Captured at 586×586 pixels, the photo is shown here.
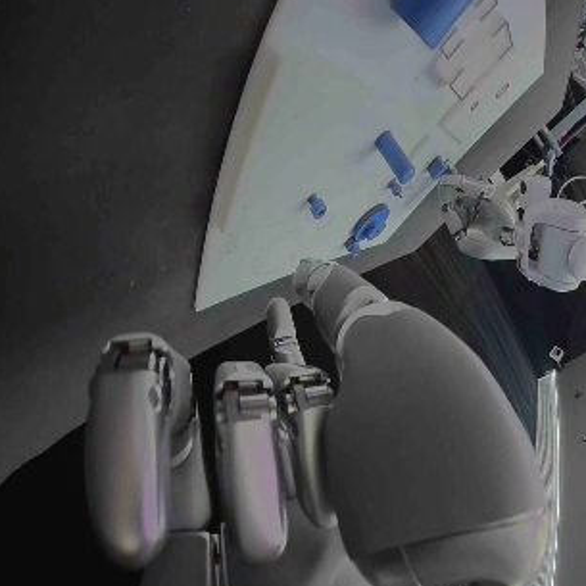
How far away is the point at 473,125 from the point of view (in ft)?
0.879

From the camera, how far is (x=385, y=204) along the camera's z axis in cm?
34.4

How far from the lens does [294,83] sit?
0.123 metres

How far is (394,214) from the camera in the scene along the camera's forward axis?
16.00 inches

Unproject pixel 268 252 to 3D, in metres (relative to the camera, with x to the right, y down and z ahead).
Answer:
(-0.026, -0.034, 0.274)

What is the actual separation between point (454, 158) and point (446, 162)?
0.025 meters

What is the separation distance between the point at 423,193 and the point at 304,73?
1.182ft

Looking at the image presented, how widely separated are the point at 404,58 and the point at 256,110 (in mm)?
112

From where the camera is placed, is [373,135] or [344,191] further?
[344,191]

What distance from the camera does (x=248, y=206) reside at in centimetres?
17.9

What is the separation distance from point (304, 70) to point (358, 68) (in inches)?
1.61

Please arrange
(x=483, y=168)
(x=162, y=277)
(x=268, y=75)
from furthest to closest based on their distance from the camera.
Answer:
(x=483, y=168)
(x=162, y=277)
(x=268, y=75)

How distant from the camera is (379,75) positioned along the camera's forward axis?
14.8 centimetres

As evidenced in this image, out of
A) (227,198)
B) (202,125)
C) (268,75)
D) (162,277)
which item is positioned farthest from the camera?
(162,277)

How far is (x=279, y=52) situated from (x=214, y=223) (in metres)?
0.113

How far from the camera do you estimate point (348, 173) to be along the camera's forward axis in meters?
0.219

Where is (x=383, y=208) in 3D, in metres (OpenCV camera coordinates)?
(0.121, -0.096, 0.337)

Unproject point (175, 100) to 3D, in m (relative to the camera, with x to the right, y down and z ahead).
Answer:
(-0.062, -0.078, 0.116)

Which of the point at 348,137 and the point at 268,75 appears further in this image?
the point at 348,137

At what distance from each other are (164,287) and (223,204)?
9.2cm

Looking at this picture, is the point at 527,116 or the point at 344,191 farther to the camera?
the point at 527,116

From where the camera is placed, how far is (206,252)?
0.706 feet

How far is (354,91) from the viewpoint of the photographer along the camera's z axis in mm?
147
